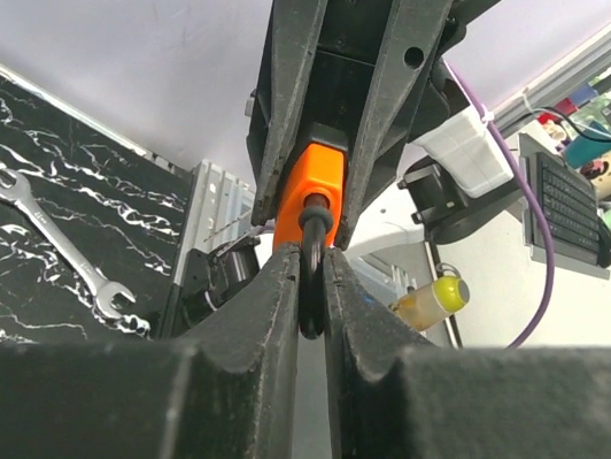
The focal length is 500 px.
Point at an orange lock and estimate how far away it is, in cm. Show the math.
Pixel: (314, 181)
Edge pixels: (283, 193), (342, 204)
Size in the image = sqrt((342 - 283)^2 + (204 - 193)^2) = 60 px
Actual size: about 2.0 cm
Distance = focal length * actual size / size in the image = 500 * 2.0 / 60 = 16.7 cm
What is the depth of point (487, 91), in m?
0.78
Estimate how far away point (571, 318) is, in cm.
222.7
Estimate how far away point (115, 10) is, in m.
0.66
